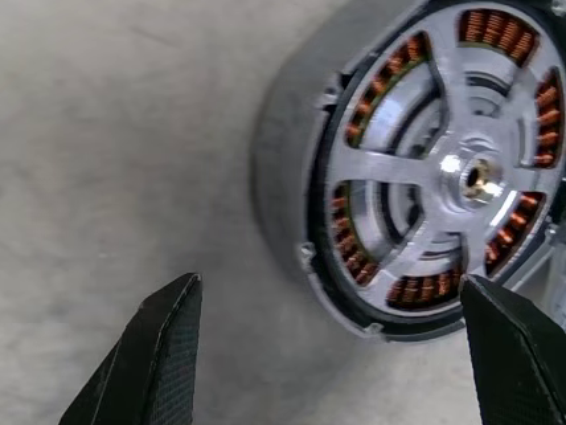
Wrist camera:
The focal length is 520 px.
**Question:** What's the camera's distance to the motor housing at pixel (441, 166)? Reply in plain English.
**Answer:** Depth: 0.124 meters.

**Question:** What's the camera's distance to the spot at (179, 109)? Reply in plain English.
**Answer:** Depth: 0.101 meters.

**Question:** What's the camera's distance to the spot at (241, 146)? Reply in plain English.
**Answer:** Depth: 0.110 meters.

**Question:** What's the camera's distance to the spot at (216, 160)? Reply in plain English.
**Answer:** Depth: 0.108 meters.

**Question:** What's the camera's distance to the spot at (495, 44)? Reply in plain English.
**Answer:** Depth: 0.125 meters.

